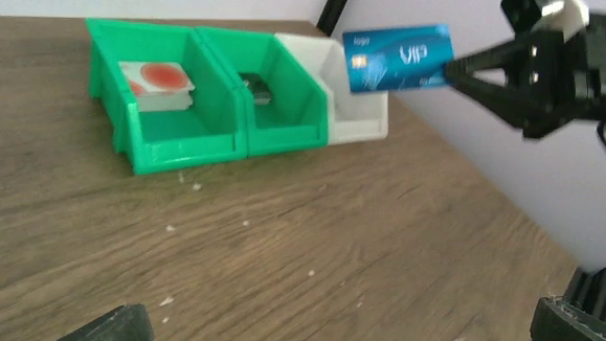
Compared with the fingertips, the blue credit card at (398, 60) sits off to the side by 0.043 m to the right.
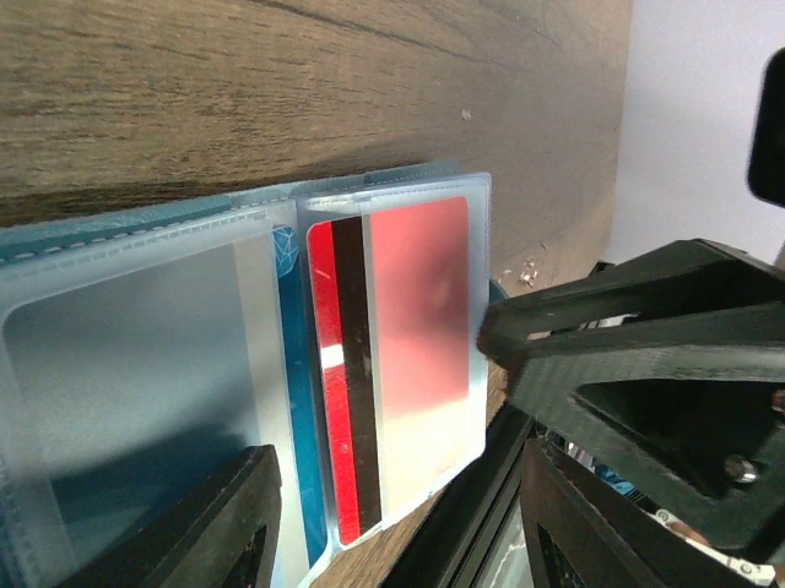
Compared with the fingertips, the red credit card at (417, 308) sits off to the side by 0.005 m to the right.
